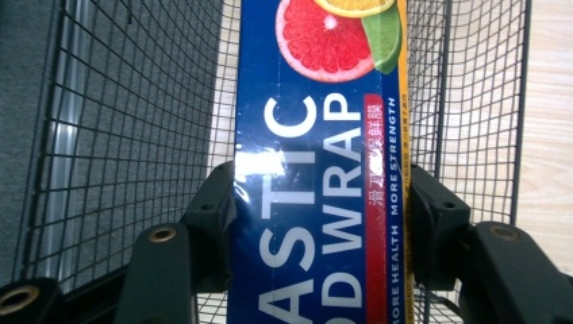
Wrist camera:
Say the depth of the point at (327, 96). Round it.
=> about 0.08 m
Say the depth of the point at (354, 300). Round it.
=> about 0.08 m
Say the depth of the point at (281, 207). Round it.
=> about 0.08 m
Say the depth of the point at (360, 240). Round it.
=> about 0.08 m
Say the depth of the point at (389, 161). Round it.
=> about 0.08 m
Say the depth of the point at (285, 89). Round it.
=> about 0.08 m
